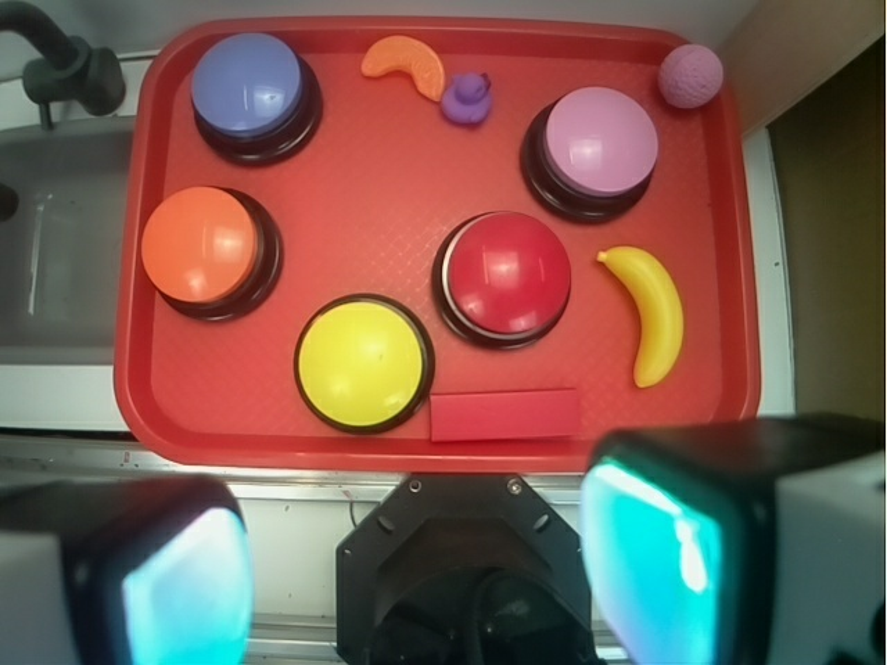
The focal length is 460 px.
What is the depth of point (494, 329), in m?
0.271
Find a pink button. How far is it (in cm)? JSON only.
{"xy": [599, 139], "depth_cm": 27.0}
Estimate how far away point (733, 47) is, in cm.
29.4
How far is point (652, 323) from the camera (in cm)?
27.8
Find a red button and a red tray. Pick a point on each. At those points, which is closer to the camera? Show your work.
Red button: pixel (506, 275), depth ≈ 26.5 cm
Red tray: pixel (417, 208), depth ≈ 30.0 cm
Comparison: 26.5 < 30.0
Closer to the camera: red button
